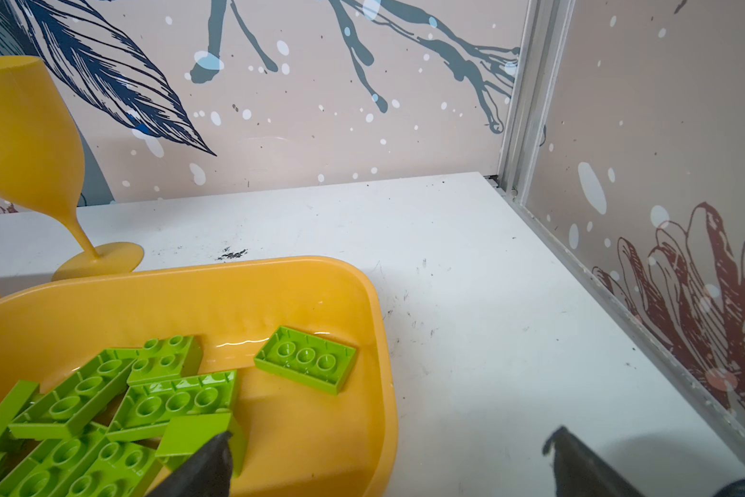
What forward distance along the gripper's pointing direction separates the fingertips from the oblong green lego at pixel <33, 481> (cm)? The oblong green lego at pixel <33, 481>: 4.2 centimetres.
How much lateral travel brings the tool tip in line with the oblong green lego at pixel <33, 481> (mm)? 185 millimetres left, more or less.
